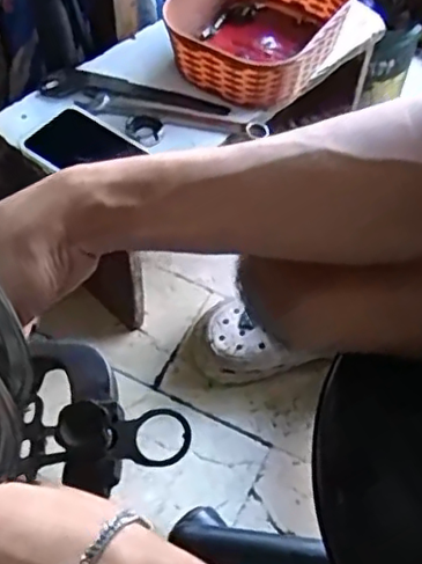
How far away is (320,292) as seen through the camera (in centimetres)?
40.0

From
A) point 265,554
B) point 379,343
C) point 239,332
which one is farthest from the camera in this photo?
point 239,332

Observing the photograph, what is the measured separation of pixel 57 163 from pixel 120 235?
353 millimetres

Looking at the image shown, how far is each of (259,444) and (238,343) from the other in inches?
4.53

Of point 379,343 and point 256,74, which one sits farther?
point 256,74

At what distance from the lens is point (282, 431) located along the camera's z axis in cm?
80.3

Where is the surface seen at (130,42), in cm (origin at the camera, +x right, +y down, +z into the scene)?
(-9.2, -27.2, 80.0)

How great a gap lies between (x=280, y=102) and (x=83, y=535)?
59.2 centimetres

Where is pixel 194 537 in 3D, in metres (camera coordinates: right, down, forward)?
(-0.015, 0.237, 0.656)

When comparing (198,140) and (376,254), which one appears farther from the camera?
(198,140)

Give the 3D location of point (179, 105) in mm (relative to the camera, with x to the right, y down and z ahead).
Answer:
(-33, -187, 750)

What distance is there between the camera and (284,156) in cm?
35.6

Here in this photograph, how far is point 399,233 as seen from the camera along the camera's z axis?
0.356m

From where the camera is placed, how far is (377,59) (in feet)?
2.966

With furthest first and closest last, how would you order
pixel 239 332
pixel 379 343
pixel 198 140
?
pixel 239 332 → pixel 198 140 → pixel 379 343

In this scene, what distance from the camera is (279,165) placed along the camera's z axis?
35.6 cm

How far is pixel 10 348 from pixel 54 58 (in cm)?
55.0

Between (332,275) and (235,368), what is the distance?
1.408 ft

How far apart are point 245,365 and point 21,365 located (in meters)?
0.453

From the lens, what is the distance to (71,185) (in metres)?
0.350

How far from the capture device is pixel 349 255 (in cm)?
37.2

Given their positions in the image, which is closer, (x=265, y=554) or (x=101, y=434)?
(x=101, y=434)

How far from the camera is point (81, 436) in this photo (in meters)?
0.371
